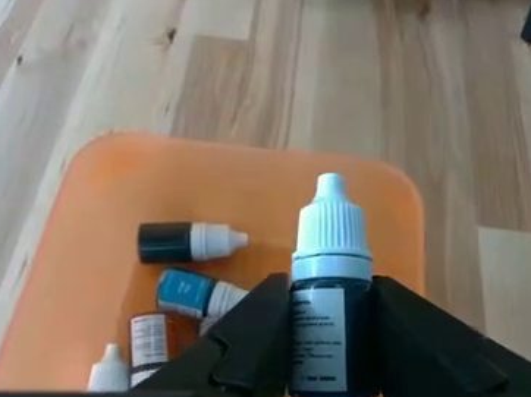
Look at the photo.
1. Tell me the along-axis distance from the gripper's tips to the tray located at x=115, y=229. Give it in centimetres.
11.8
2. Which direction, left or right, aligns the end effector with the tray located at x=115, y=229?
left
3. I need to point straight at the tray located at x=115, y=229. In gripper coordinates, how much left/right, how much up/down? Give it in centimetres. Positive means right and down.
[-9.7, 2.8]
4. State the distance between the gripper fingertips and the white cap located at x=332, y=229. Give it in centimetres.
1.9
